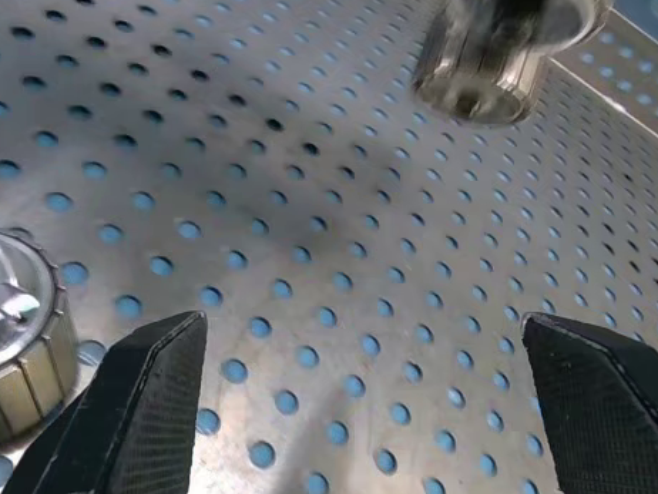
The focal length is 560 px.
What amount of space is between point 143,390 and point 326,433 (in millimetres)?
81

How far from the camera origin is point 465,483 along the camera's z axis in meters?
0.152

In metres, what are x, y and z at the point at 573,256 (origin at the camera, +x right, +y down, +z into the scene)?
(0.105, 0.005, 0.245)

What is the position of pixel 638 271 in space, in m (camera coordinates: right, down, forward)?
(0.144, 0.011, 0.264)

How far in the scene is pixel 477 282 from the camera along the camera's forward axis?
0.204 meters

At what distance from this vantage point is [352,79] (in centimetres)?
24.3

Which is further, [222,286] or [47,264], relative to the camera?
[222,286]

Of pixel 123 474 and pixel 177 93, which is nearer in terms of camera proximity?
pixel 123 474

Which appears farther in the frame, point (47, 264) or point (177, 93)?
point (177, 93)

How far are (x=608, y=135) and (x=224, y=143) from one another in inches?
10.05

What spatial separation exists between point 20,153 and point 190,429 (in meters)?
0.098

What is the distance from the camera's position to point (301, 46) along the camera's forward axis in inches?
9.39

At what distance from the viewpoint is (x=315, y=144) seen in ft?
0.675

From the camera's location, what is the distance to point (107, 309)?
13.2cm

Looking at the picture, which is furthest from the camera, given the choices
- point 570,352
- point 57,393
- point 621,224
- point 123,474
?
point 621,224

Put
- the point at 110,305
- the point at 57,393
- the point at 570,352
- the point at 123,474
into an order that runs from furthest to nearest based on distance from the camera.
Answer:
1. the point at 110,305
2. the point at 57,393
3. the point at 570,352
4. the point at 123,474

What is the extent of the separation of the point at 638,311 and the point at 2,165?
0.246 metres

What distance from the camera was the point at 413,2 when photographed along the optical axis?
319 mm

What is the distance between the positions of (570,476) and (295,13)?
0.224 meters

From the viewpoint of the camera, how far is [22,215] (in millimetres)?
136

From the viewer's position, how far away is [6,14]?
17.1 cm

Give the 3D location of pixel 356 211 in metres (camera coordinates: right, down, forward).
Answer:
(0.010, -0.012, 0.196)

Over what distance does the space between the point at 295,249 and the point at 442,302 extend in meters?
0.054
